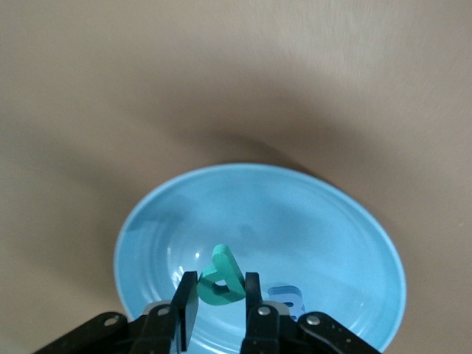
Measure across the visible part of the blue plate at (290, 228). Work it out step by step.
Real span ≈ 18.0 cm
Edges: (121, 232), (402, 268)
Apparent span = √((402 − 121)² + (268 − 232)²) = 283 px
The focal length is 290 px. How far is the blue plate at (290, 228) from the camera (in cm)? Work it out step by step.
Distance = focal length × real span / apparent span = 290 × 18.0 / 283 = 18.4 cm
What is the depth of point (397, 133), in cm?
16.8
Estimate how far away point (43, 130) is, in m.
0.199
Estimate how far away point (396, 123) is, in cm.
16.6
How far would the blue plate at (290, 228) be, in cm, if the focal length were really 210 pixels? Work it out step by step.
Distance = focal length × real span / apparent span = 210 × 18.0 / 283 = 13.4 cm
